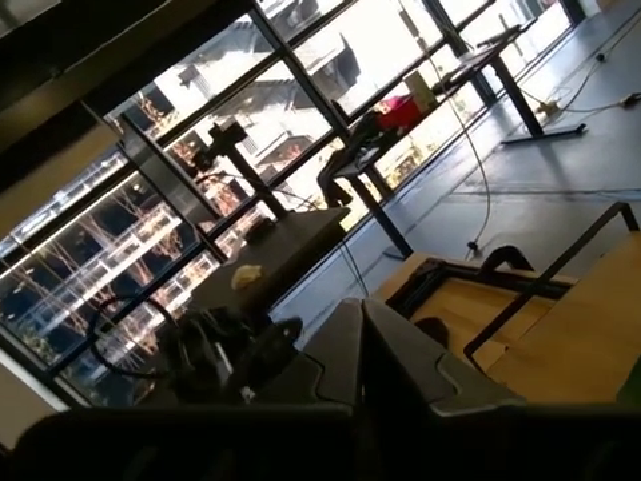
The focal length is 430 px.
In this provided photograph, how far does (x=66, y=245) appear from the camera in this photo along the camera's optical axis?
3.23 m

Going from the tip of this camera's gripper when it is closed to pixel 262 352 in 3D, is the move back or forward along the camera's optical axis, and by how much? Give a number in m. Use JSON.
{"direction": "forward", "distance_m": 0.204}

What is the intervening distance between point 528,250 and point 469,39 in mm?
2857

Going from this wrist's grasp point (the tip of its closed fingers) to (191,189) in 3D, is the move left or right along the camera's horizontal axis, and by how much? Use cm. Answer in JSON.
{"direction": "left", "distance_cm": 103.7}

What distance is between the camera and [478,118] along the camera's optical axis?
4070 millimetres

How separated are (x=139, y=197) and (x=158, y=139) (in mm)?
486

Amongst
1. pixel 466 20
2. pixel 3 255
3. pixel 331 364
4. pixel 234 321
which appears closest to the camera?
pixel 331 364

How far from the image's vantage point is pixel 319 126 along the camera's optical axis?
3.88 metres

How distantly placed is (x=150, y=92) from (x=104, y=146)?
0.56 m

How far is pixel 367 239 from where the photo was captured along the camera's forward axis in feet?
11.79

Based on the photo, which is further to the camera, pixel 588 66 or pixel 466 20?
pixel 466 20

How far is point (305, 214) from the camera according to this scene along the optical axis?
1.38 meters

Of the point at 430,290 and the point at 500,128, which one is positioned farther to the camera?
the point at 500,128

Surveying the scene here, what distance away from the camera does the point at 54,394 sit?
3.15 metres

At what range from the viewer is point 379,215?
10.001 ft

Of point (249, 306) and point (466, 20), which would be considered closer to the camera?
point (249, 306)

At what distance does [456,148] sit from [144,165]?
270.2 centimetres

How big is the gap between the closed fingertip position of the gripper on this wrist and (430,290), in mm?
749

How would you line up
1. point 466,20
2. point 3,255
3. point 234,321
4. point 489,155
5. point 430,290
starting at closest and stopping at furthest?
1. point 234,321
2. point 430,290
3. point 3,255
4. point 489,155
5. point 466,20

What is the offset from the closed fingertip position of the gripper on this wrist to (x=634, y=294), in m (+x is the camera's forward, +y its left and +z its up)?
(0.233, -0.241, -0.025)

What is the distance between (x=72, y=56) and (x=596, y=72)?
4111 mm

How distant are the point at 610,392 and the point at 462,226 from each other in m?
2.75

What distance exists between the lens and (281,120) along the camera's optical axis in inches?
148.32

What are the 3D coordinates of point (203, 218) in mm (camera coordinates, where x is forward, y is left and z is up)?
(3527, 951, 179)

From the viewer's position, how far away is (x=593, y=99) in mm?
3196

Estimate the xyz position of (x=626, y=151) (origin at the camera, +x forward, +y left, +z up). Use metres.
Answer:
(2.426, -1.739, 0.504)

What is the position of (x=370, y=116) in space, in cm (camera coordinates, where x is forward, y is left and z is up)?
(281.6, -32.7, 80.4)
